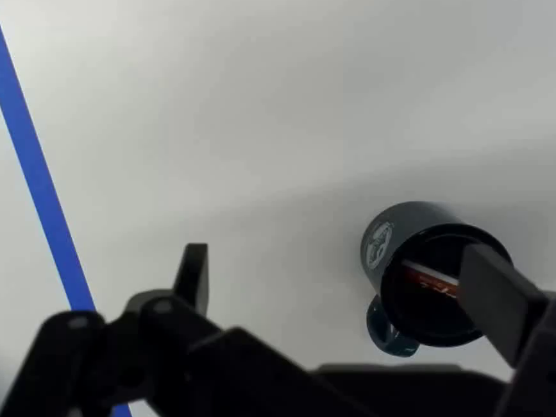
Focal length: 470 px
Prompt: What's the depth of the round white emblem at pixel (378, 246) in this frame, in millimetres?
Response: 402

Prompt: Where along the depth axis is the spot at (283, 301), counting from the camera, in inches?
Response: 18.4

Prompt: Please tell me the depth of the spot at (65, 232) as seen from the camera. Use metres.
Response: 0.435

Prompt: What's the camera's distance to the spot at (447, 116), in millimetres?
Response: 429

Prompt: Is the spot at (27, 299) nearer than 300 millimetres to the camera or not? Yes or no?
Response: No.

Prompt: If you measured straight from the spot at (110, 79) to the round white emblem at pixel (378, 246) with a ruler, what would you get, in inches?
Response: 10.7

